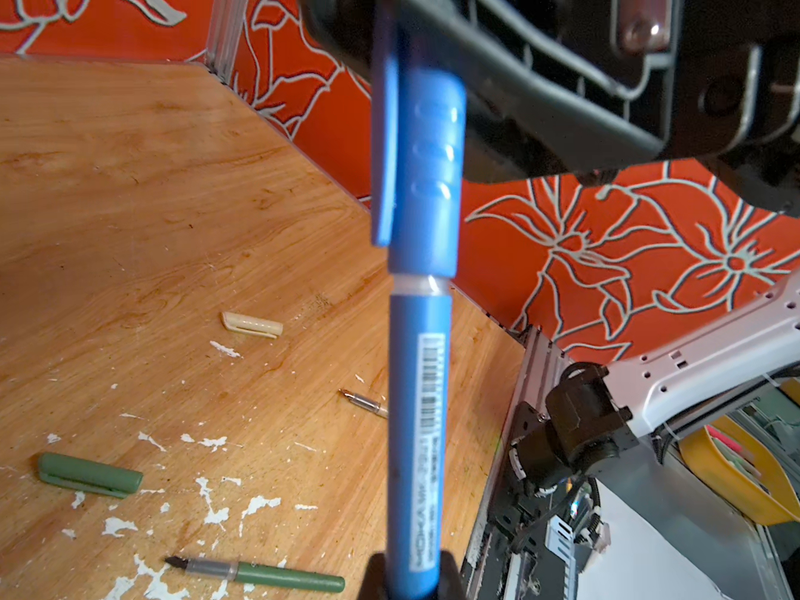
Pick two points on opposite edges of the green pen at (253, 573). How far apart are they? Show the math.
Actual size ≈ 12.4 cm
Edge pixels: (166, 562), (344, 585)
Size in pixels = √((344 − 166)² + (585 − 562)²) = 179 px
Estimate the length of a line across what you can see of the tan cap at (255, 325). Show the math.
Actual size ≈ 5.9 cm
Edge pixels: (221, 319), (282, 331)
Size in pixels = √((282 − 221)² + (331 − 319)²) = 62 px
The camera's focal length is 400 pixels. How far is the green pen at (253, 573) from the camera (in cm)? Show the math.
Distance from the camera = focal length × actual size / size in pixels = 400 × 12.4 / 179 = 27.7 cm
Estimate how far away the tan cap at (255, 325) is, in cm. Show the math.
Distance from the camera = focal length × actual size / size in pixels = 400 × 5.9 / 62 = 38.1 cm
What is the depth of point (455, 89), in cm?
6.9
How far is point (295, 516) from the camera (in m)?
0.325
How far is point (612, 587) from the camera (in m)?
0.460
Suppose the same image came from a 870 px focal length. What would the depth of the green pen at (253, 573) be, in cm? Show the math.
Distance from the camera = focal length × actual size / size in pixels = 870 × 12.4 / 179 = 60.3 cm
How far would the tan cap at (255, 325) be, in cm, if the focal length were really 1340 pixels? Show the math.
Distance from the camera = focal length × actual size / size in pixels = 1340 × 5.9 / 62 = 127.5 cm
